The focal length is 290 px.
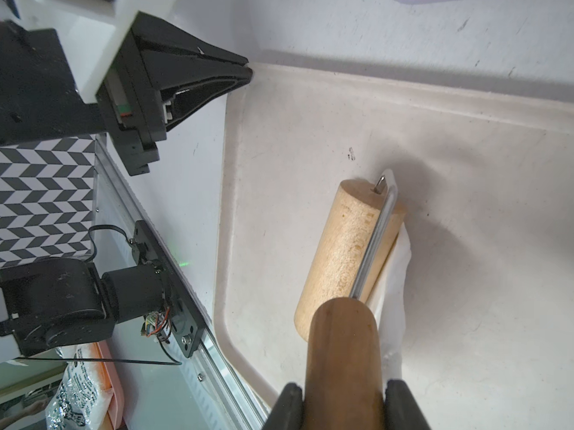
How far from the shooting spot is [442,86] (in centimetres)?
14.6

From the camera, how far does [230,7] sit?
0.823 feet

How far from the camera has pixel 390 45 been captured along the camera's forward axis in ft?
0.535

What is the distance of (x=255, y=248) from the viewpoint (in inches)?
10.81

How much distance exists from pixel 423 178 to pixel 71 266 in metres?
0.382

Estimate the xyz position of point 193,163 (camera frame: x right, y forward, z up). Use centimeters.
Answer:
(-10.1, 33.7, 5.3)

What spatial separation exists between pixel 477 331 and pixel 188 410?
422mm

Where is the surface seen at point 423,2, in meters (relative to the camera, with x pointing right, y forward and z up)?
(0.072, 0.147, 0.104)

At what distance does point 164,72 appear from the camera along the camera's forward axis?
20.0cm

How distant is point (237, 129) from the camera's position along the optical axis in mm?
270

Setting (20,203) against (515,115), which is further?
(20,203)

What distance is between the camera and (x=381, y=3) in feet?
0.540

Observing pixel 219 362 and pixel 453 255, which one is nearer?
pixel 453 255

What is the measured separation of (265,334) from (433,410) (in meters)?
0.158

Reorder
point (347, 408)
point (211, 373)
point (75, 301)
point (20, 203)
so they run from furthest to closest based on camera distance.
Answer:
point (20, 203) > point (211, 373) > point (75, 301) > point (347, 408)

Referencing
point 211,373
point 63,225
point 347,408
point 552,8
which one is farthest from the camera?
point 63,225

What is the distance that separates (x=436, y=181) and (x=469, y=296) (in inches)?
2.43

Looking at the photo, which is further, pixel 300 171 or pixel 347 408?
pixel 300 171

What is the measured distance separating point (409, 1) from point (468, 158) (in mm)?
85

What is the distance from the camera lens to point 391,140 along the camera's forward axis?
0.552 ft

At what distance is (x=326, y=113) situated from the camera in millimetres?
199

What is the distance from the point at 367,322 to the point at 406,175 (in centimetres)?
10.0

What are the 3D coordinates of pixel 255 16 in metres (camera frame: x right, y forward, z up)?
(-0.023, 0.233, 0.143)
